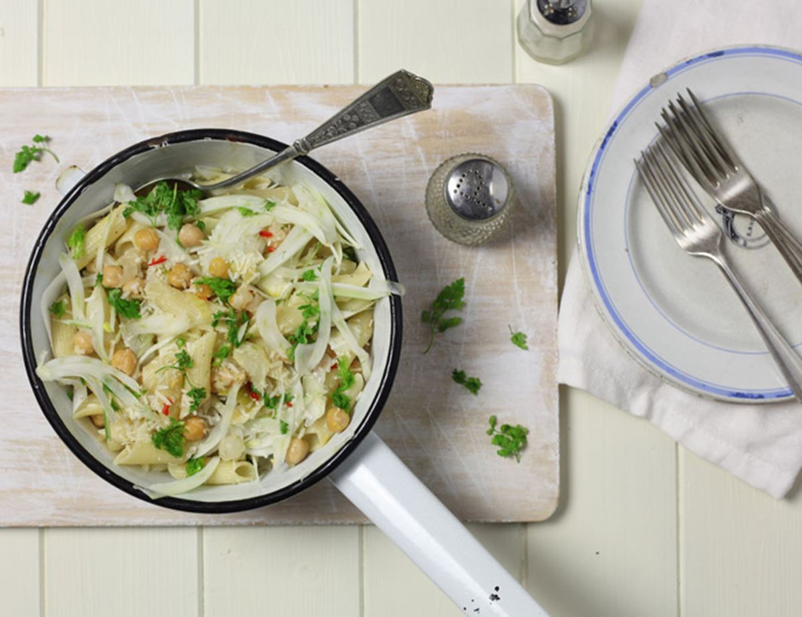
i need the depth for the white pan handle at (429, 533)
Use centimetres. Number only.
64.4
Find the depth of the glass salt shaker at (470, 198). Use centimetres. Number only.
70.2
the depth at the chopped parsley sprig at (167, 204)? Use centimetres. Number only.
68.2
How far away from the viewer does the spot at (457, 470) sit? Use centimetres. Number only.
74.1
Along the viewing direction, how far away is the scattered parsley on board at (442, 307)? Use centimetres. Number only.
73.8
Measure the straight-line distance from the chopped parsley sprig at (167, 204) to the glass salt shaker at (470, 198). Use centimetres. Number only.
16.0
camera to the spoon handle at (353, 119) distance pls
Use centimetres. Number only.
67.1
